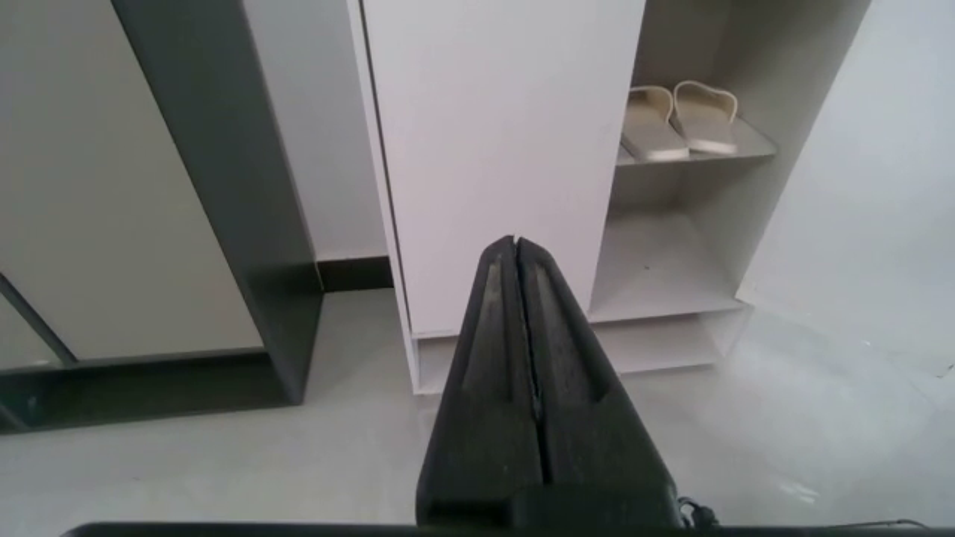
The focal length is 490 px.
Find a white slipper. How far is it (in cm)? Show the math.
Position in the image: (705, 105)
Edges: (673, 117), (734, 117)
Span in the image = 734 − 673 = 61 px
Actual span ≈ 8.2 cm
Distance = focal length × actual span / span in the image = 490 × 8.2 / 61 = 65.9 cm
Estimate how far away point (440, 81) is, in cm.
45.4
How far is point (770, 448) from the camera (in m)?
0.698
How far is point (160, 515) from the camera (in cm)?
62.2
